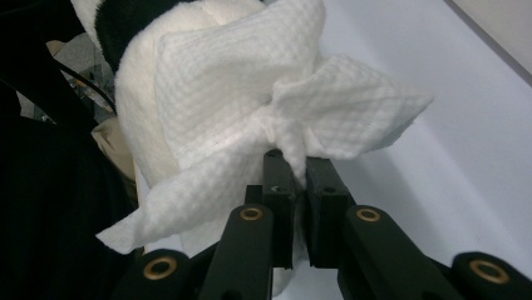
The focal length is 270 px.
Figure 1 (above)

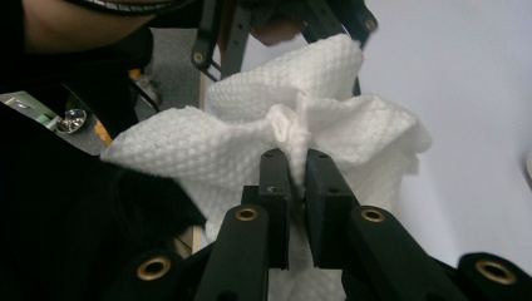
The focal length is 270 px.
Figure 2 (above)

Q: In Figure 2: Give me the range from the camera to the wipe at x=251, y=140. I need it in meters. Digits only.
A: 0.106
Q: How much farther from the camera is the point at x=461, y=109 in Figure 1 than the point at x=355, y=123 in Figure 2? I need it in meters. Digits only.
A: 0.092
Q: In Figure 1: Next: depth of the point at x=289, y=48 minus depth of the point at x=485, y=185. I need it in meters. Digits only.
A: -0.085
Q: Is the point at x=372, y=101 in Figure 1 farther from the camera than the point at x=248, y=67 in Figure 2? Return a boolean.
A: False
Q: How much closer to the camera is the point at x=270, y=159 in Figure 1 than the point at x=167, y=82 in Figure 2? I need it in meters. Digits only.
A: 1.258
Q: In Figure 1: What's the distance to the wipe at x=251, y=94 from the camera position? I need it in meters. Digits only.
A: 0.102
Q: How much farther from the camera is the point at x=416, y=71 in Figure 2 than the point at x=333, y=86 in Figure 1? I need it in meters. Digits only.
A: 0.262
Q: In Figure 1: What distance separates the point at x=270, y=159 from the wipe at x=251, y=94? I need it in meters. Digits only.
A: 0.026
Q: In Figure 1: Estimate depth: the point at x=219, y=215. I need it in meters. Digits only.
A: 0.098
